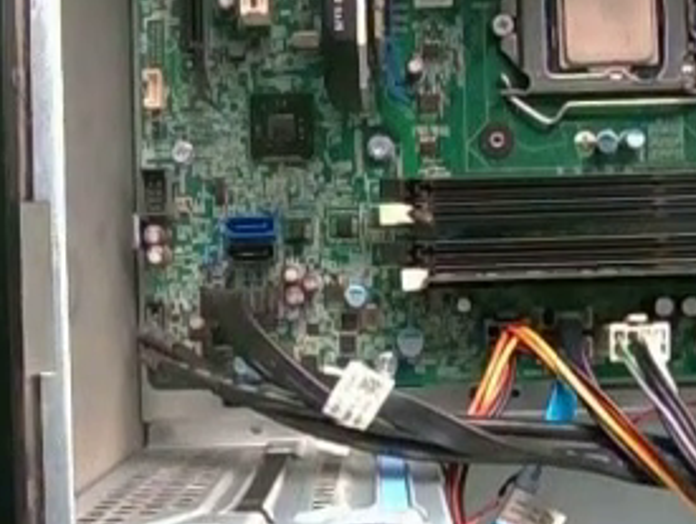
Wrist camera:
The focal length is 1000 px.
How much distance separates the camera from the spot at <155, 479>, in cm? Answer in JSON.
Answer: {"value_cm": 28.3}
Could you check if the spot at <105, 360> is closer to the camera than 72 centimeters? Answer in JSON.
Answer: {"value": true}
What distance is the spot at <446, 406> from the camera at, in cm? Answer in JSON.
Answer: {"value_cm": 33.2}
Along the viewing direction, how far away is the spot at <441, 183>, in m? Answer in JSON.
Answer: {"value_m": 0.329}
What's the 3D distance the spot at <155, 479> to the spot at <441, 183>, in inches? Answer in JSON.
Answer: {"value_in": 5.1}
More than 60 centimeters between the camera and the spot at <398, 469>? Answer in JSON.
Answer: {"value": false}
